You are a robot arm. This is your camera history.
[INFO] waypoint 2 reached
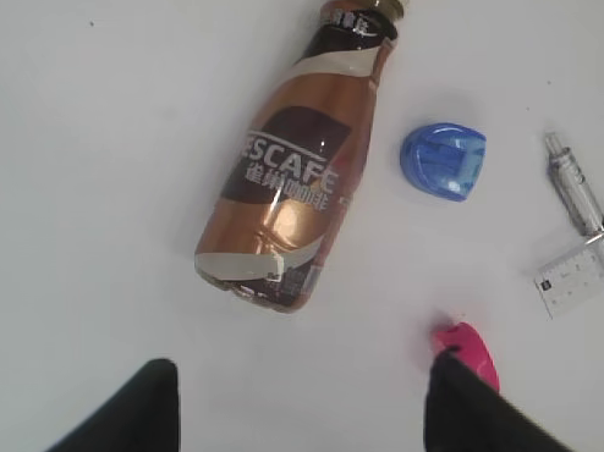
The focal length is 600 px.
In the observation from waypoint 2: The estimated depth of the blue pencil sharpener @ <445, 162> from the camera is 11.9 inches.
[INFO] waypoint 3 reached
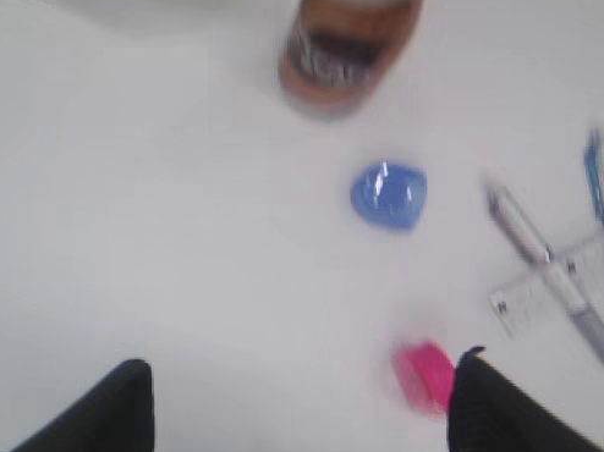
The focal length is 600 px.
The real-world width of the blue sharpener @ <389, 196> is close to 1.6 inches.
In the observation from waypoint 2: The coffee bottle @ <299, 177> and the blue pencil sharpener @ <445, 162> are 3.6 inches apart.
